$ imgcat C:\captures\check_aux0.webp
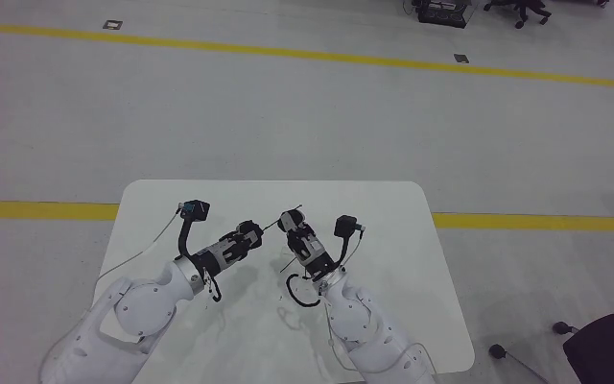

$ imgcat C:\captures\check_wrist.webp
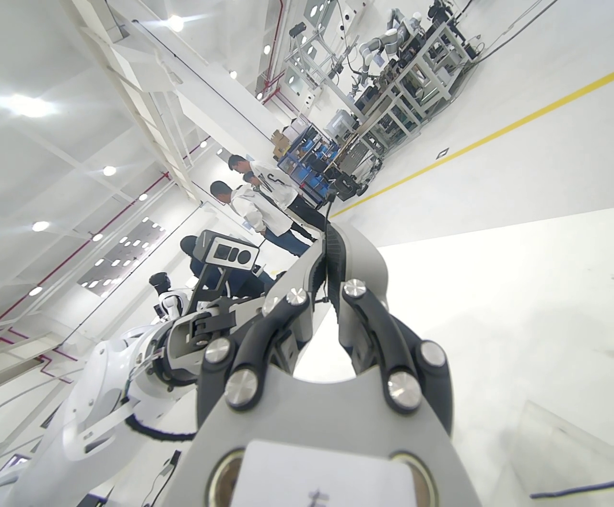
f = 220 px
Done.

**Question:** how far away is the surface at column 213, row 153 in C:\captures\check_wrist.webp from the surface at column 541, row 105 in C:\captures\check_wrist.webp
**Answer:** 24.5 ft

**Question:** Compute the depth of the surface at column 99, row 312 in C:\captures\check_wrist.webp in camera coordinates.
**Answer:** 16.9 ft

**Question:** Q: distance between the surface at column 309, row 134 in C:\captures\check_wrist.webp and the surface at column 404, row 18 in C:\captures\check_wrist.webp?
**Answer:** 8.2 ft

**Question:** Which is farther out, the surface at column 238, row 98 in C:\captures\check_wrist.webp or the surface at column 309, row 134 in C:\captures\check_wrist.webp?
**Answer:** the surface at column 309, row 134 in C:\captures\check_wrist.webp

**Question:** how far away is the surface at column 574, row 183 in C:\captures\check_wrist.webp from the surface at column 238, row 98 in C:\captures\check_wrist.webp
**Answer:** 16.6 ft

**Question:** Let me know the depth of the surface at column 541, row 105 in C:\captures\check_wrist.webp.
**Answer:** 5.2 ft

